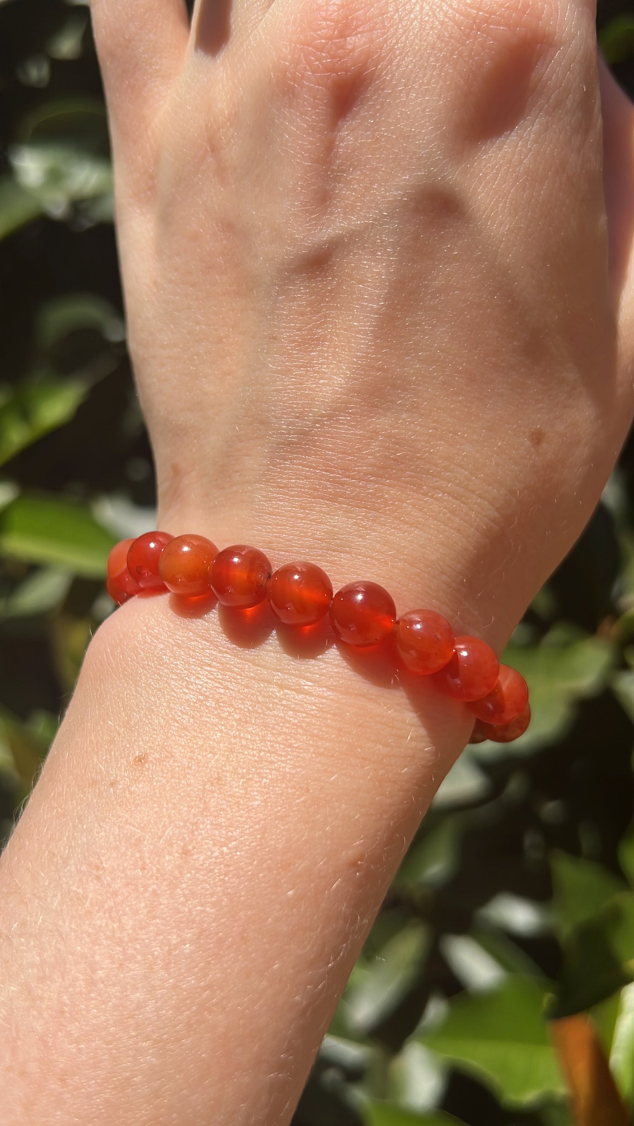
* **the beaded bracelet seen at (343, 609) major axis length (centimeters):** 5.3
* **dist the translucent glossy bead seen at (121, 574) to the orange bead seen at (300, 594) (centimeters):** 3.3
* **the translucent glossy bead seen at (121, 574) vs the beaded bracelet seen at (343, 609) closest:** beaded bracelet
